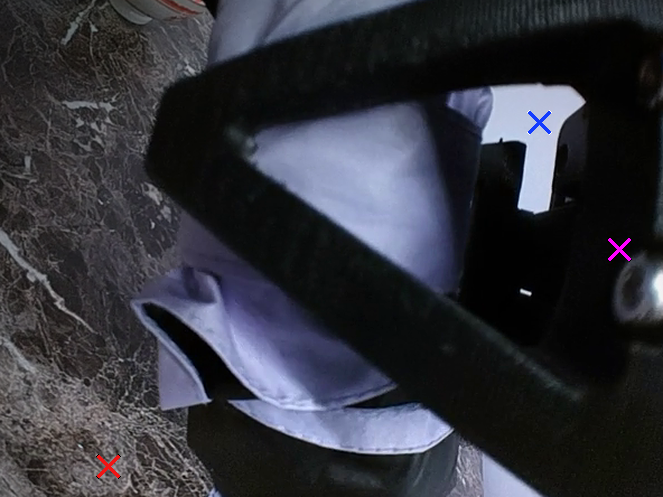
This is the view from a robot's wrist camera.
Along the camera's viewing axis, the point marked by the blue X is 50.1 centimetres out.
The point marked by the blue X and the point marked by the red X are 62.1 centimetres apart.
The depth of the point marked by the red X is 12.1 centimetres.
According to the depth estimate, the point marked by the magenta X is 3.4 centimetres from the camera.
